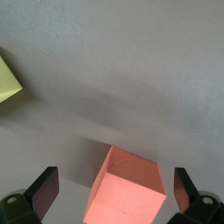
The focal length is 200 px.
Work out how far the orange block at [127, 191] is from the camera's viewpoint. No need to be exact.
182 mm
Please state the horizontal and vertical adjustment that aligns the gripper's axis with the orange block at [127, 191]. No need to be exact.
Right by 9 mm, down by 20 mm
